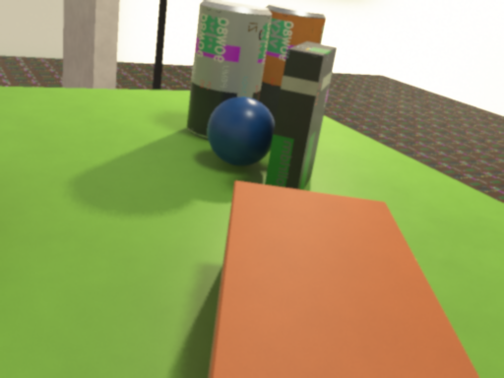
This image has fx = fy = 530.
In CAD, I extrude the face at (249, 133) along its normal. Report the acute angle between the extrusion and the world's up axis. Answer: roughly 75°
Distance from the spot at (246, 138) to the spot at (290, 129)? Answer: roughly 5.4 cm
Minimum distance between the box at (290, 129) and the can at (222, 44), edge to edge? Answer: roughly 6.8 cm
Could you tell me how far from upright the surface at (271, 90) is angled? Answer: roughly 0°
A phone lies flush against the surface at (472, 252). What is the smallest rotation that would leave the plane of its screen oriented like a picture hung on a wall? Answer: roughly 90°
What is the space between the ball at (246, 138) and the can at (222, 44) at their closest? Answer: roughly 2.1 cm
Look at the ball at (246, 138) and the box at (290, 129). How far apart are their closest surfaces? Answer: roughly 1.0 cm
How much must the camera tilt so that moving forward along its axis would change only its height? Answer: roughly 68°
